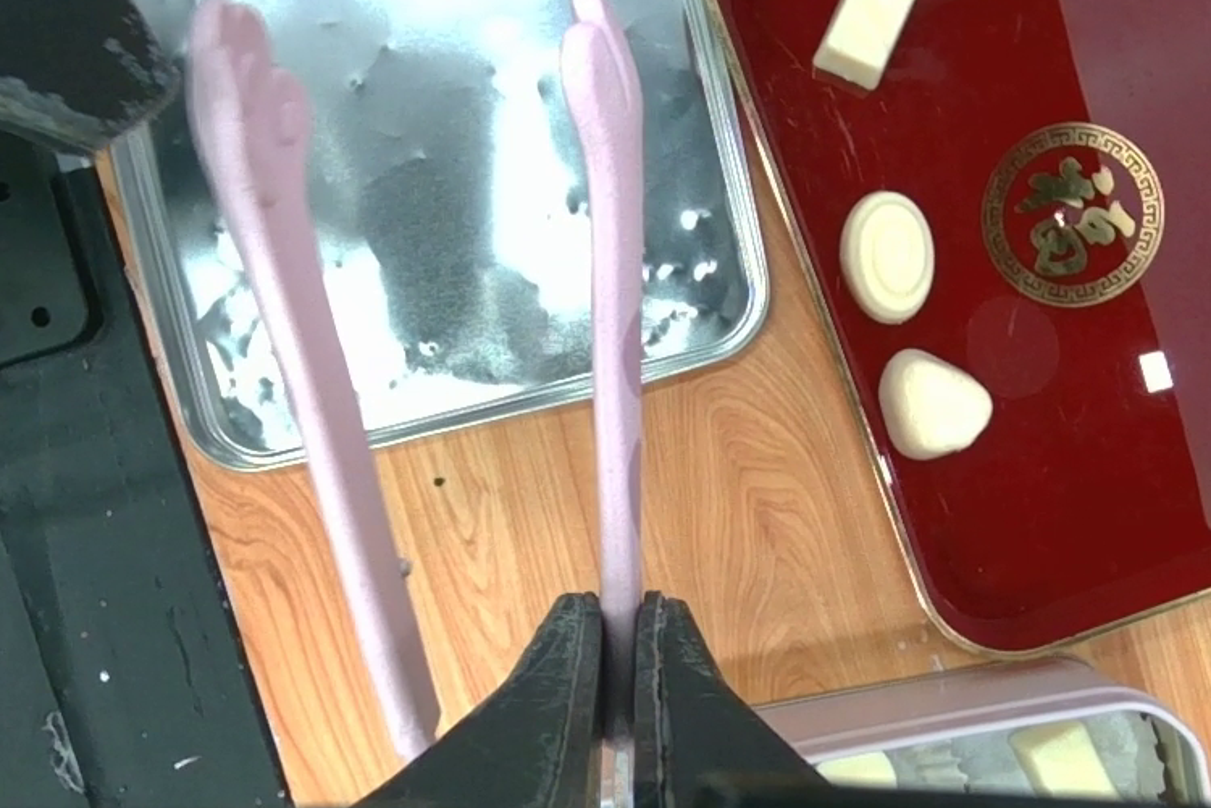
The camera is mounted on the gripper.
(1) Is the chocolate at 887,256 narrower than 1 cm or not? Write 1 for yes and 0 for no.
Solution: 0
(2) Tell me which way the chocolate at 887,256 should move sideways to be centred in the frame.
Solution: Left
